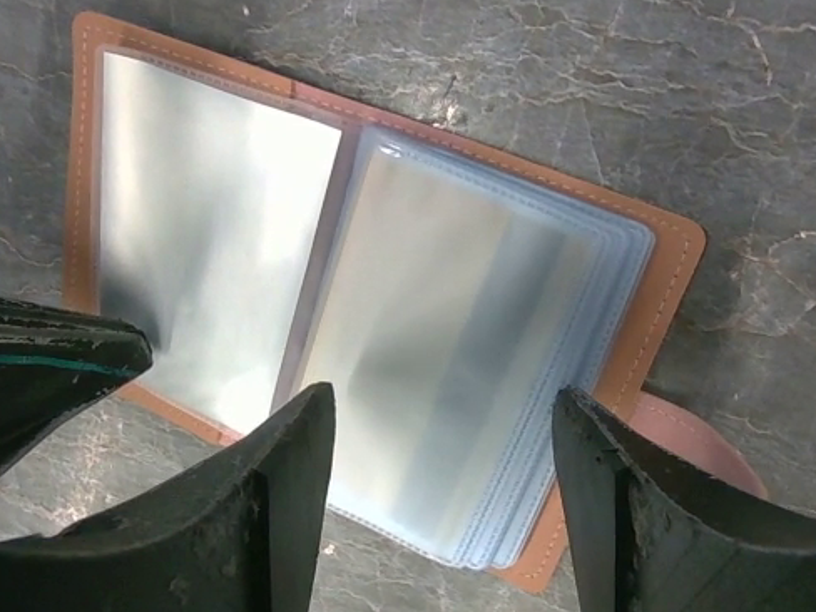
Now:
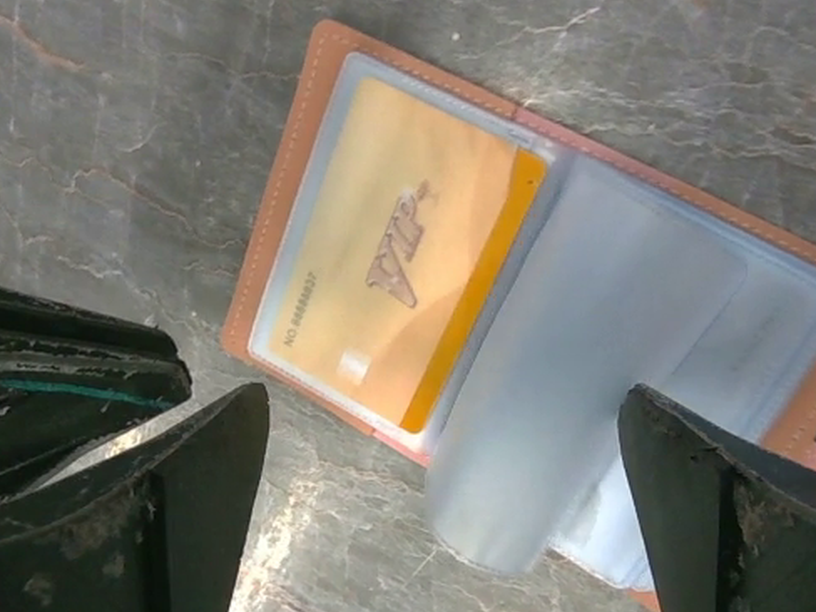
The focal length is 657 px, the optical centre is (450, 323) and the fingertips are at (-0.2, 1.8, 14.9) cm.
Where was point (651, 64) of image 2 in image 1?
[444, 16]
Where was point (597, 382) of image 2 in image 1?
[433, 359]
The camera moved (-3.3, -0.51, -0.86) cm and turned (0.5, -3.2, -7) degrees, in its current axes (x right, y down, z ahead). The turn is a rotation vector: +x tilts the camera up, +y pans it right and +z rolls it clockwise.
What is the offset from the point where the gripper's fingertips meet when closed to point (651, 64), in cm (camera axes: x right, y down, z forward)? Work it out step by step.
Match in image 1: (444, 16)
Lens distortion: small
With the camera's turn undone = (444, 16) rotated by (-0.5, 3.2, 7) degrees = (518, 26)
Parallax in x = 518 - 651 = -133 px
Pixels from centre = 518 - 450 = 68 px
Depth = (focal length · move right - pixels from centre · move ahead) / parallax = (657 · (-3.3) - 68 · (-0.86)) / (-133) = (-2168.1 - (-58.48)) / (-133) = -2109.62 / (-133) = 15.9 cm
Right of the camera = (x - centre x) · depth / focal length = (651 - 450) · 15.9 / 657 = 4.9 cm
Down from the camera = (y - centre y) · depth / focal length = (64 - 323) · 15.9 / 657 = -6.3 cm
Offset = (right, down, depth) - fingertips = (4.9, -6.3, 15.9) - (-0.2, 1.8, 14.9) = (5.1, -8.1, 1.0) cm
Would the fingertips close on that exact spot? no
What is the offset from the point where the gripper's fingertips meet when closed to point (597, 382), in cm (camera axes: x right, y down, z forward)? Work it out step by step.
Match in image 1: (433, 359)
Lens distortion: small
With the camera's turn undone = (433, 359) rotated by (-0.5, 3.2, 7) degrees = (465, 365)
Parallax in x = 465 - 597 = -132 px
Pixels from centre = 465 - 450 = 15 px
Depth = (focal length · move right - pixels from centre · move ahead) / parallax = (657 · (-3.3) - 15 · (-0.86)) / (-132) = (-2168.1 - (-12.9)) / (-132) = -2155.2 / (-132) = 16.3 cm
Right of the camera = (x - centre x) · depth / focal length = (597 - 450) · 16.3 / 657 = 3.6 cm
Down from the camera = (y - centre y) · depth / focal length = (382 - 323) · 16.3 / 657 = 1.5 cm
Offset = (right, down, depth) - fingertips = (3.6, 1.5, 16.3) - (-0.2, 1.8, 14.9) = (3.8, -0.3, 1.4) cm
Would the fingertips close on that exact spot? maybe
